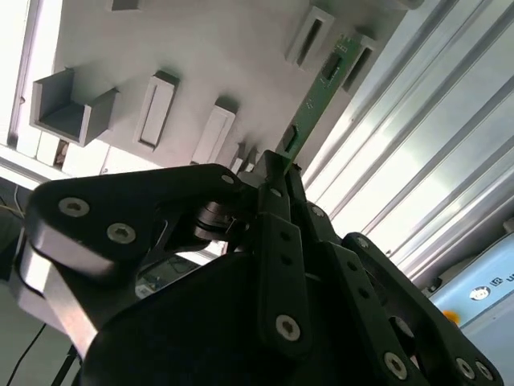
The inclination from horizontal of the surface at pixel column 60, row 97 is 86°.
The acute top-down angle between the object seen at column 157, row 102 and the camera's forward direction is 25°.
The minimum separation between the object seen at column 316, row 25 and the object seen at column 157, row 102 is 3 inches.
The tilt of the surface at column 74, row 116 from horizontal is 82°.
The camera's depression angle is 58°.
